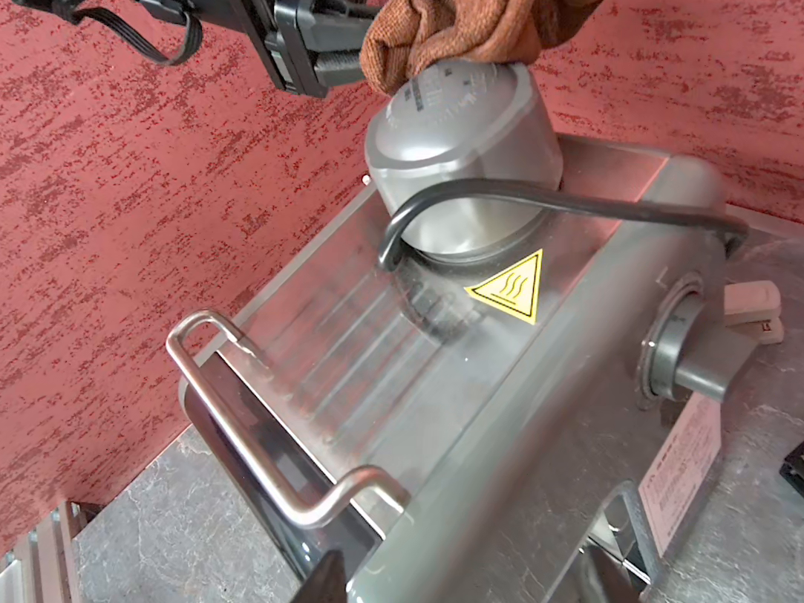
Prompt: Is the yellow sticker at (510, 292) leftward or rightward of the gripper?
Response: right

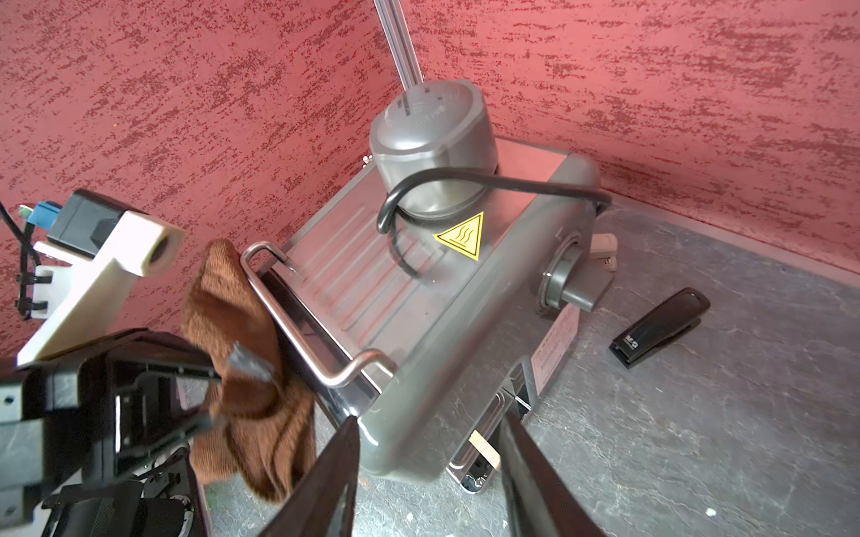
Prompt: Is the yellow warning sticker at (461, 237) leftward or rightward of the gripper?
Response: right

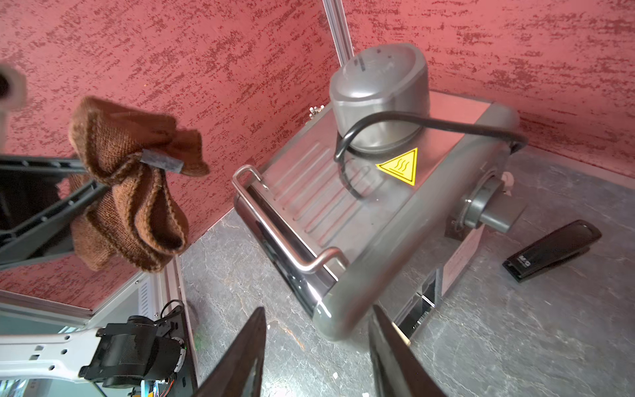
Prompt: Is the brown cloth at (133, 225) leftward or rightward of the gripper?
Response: left

